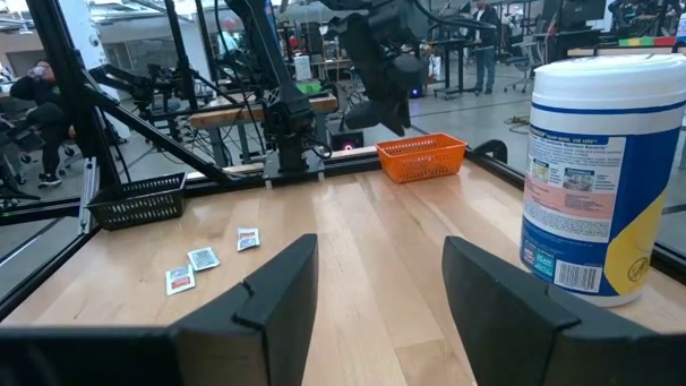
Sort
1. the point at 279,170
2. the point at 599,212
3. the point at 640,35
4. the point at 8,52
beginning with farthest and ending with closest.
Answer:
the point at 8,52 → the point at 640,35 → the point at 279,170 → the point at 599,212

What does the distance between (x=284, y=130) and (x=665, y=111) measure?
0.571m

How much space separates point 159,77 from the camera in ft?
7.007

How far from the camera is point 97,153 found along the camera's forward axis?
0.656 m

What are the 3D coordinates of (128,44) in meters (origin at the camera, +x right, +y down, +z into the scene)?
(-2.801, -1.936, 4.821)

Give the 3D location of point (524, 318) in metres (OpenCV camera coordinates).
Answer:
(0.032, 0.022, 0.065)

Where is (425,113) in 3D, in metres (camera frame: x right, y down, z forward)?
(0.820, -0.789, 3.686)

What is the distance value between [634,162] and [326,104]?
4.576 ft

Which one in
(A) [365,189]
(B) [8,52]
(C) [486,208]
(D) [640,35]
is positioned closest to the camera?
(C) [486,208]

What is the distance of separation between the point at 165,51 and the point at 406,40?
5361 mm

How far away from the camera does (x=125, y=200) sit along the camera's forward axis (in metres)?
0.610

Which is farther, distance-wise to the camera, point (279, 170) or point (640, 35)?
point (640, 35)

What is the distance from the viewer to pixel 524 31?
169.57 inches

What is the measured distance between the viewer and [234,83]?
209.7cm

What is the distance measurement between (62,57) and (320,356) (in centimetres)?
62.6

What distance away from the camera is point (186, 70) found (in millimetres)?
2070

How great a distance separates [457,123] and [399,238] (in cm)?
293.3

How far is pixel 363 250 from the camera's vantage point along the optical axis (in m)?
0.469

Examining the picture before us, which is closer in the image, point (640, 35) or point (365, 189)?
point (365, 189)

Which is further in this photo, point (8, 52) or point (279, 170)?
point (8, 52)

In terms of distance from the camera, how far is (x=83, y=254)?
0.553 metres

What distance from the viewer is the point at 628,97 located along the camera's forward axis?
26.0cm

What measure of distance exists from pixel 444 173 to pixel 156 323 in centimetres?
51.9
